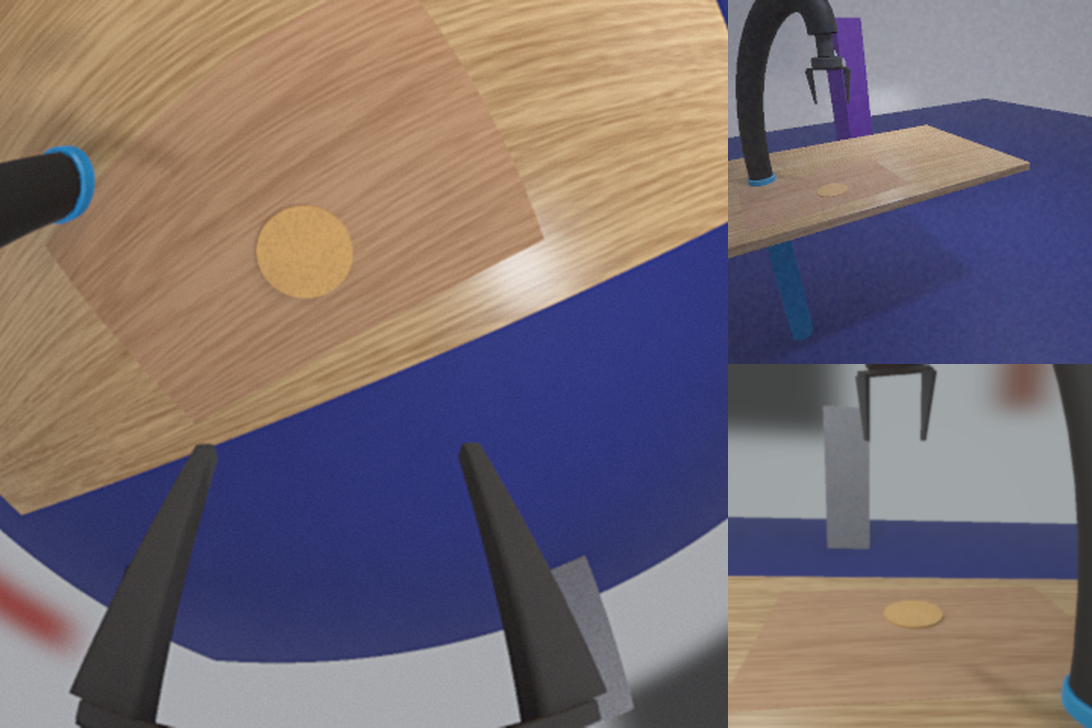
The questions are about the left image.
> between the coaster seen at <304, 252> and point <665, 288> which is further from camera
Point <665, 288>.
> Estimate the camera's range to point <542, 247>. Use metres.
0.357 m.
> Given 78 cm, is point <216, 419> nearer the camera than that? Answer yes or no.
Yes.
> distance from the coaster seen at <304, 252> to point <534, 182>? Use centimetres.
24.7 cm.
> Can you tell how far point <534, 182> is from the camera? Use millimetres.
320 mm.
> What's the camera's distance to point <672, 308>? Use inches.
47.9 in.
